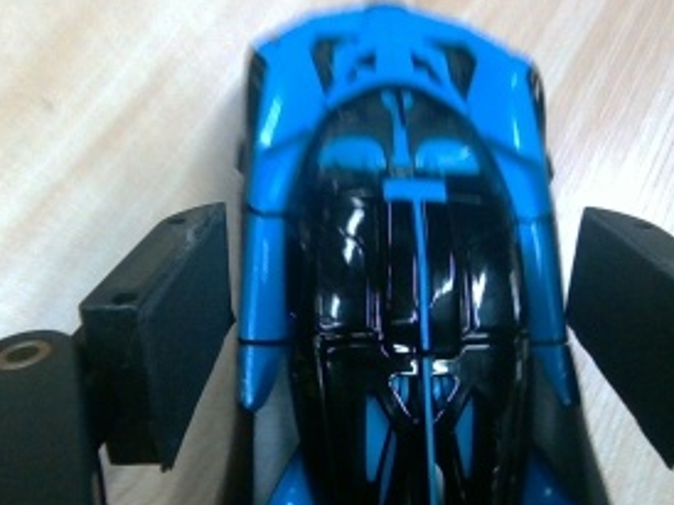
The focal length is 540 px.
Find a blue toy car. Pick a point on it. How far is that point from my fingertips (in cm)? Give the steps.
Where the fingertips would meet: pixel (397, 260), depth ≈ 11.4 cm
Blue toy car: pixel (404, 279), depth ≈ 9.0 cm
Forward = object depth - fingertip depth = 9.0 - 11.4 = -2.4 cm
Right of the fingertips ≈ -0.1 cm
Down from the fingertips ≈ 0.2 cm
Total distance = √(forward² + right² + down²) = √((-2.4)² + (-0.1)² + 0.2²) = 2.4 cm
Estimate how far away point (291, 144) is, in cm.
10.8
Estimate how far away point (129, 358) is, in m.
0.065
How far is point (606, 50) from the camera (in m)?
0.158
